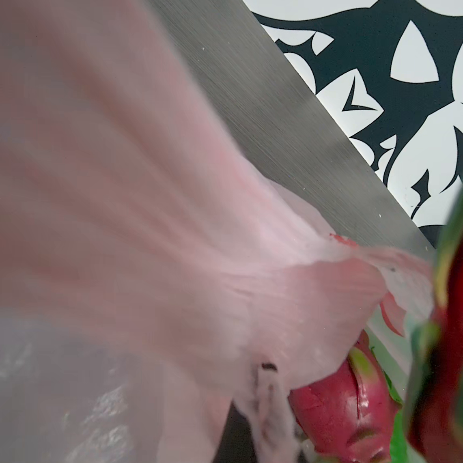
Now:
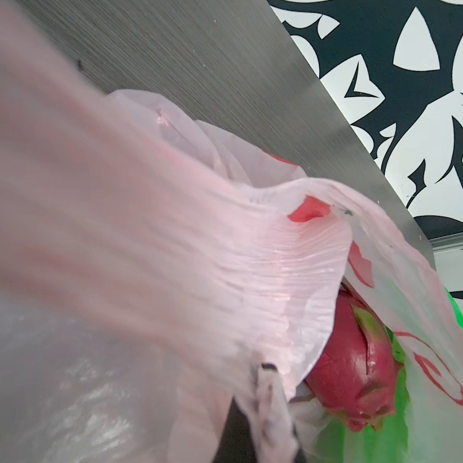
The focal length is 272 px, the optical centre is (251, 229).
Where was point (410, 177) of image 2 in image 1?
[414, 187]
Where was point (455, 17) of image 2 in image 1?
[452, 28]
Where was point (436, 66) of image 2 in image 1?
[435, 77]
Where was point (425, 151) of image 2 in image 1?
[427, 162]
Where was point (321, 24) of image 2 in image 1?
[315, 40]
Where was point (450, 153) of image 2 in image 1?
[454, 162]
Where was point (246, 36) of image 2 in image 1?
[236, 60]
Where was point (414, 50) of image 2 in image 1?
[411, 62]
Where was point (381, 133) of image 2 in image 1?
[381, 145]
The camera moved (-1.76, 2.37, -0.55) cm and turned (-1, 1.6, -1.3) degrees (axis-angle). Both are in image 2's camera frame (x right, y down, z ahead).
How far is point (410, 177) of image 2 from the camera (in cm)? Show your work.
Same point in image 1: (414, 187)
Lens distortion: small
Without the rotation = (414, 187) rotated by (1, -1.6, 1.3) degrees = (405, 186)
Parallax in y = 186 - 177 = 9 px, too small to triangulate
Estimated depth ≈ 70.7 cm
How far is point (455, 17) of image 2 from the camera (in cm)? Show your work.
Same point in image 1: (452, 28)
Lens distortion: small, but non-square pixels can throw off triangulation
Estimated depth ≈ 43.8 cm
